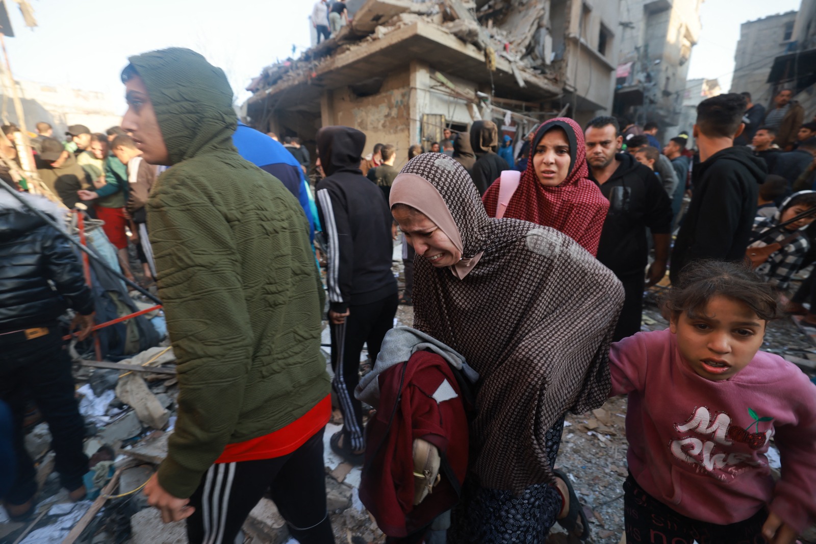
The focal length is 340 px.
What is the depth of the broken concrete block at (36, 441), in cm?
260.0
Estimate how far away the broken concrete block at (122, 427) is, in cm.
267.8
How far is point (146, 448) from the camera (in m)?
2.488
